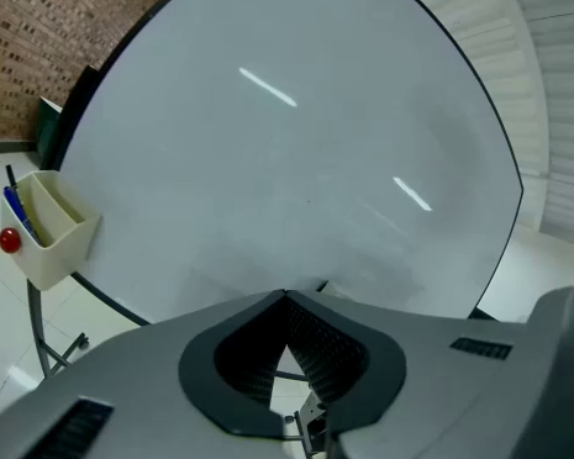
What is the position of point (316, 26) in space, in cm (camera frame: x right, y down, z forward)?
(4.8, -31.4, 18.5)

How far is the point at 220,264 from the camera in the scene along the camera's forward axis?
0.922 ft

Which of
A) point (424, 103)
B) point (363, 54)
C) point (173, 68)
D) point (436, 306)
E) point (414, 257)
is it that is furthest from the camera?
point (436, 306)

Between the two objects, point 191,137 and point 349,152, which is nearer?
point 191,137

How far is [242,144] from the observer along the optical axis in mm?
231

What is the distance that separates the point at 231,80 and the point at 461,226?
0.581 m

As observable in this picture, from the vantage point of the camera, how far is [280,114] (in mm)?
226

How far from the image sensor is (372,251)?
330mm

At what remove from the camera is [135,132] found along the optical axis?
0.194 m

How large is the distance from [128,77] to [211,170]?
195mm

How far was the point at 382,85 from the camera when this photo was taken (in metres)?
0.237

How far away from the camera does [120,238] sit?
238mm

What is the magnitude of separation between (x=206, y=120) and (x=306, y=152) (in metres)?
0.147

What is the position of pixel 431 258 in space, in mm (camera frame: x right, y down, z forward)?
(329, 80, 374)

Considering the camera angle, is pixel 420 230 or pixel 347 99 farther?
pixel 420 230

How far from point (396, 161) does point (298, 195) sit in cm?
18.9

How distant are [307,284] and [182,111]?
328 millimetres

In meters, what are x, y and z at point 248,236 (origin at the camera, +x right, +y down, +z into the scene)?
(-0.057, 0.011, 0.277)

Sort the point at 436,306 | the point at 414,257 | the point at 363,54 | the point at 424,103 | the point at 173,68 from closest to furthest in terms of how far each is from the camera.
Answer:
the point at 173,68 → the point at 363,54 → the point at 424,103 → the point at 414,257 → the point at 436,306

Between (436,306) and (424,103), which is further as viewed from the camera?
(436,306)

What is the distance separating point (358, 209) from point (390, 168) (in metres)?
0.093

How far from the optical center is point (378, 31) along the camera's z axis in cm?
20.1

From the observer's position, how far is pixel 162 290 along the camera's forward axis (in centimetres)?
27.8
